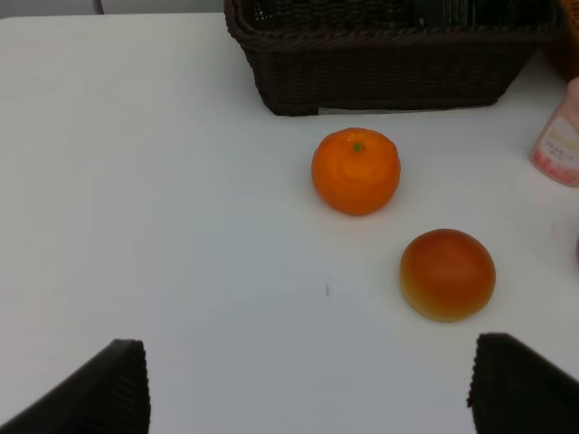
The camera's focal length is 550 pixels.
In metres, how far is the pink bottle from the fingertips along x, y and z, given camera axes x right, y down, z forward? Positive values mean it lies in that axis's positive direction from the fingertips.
(0.204, -0.085, 0.316)

